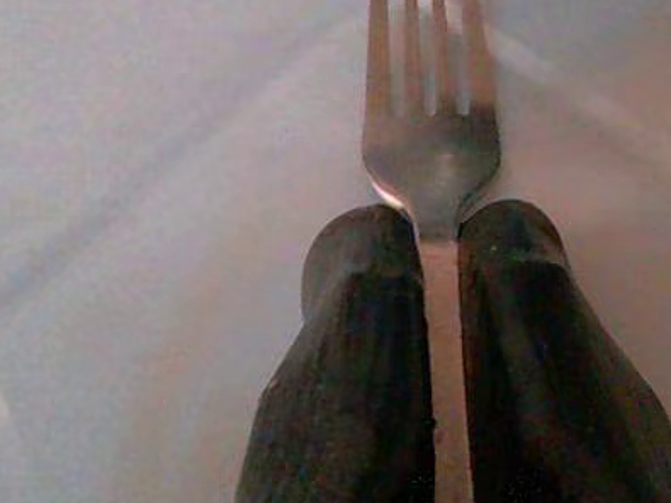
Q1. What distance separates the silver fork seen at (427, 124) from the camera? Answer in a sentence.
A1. Looking through the camera, the silver fork seen at (427, 124) is about 0.116 m away.

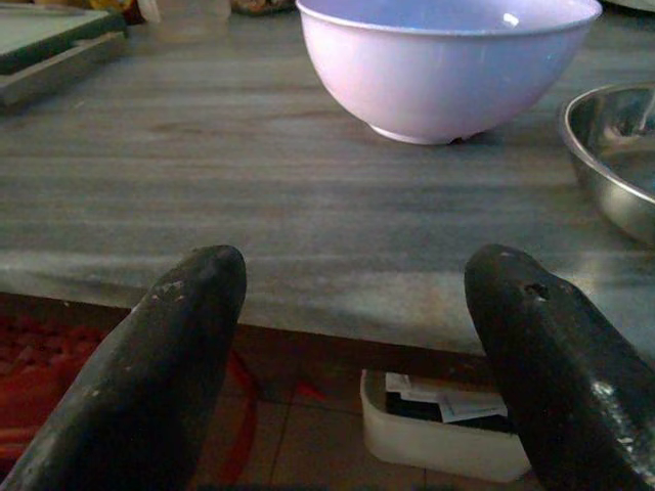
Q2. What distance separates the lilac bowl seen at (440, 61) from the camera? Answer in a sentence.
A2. Looking through the camera, the lilac bowl seen at (440, 61) is about 0.159 m away.

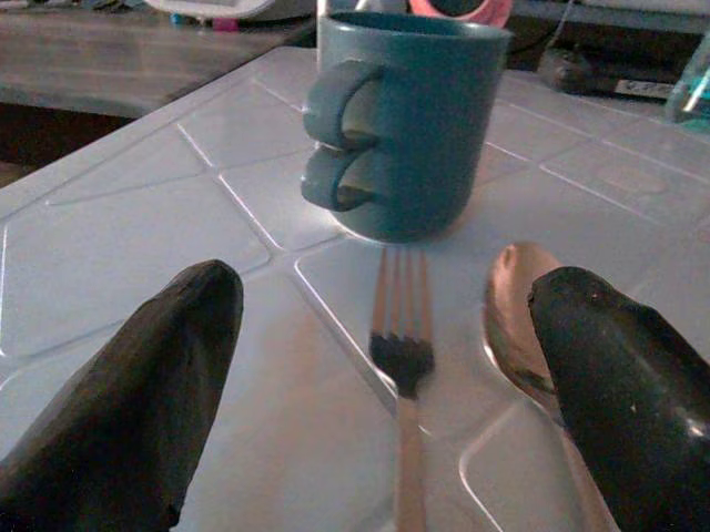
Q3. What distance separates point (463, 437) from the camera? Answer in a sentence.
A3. Looking through the camera, point (463, 437) is about 0.120 m away.

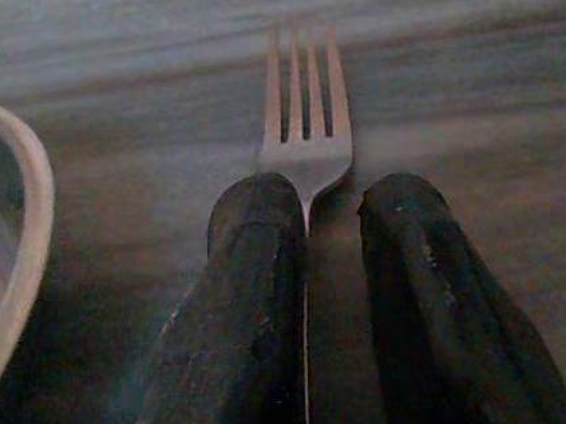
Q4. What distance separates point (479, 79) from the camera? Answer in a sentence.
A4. Looking through the camera, point (479, 79) is about 0.134 m away.

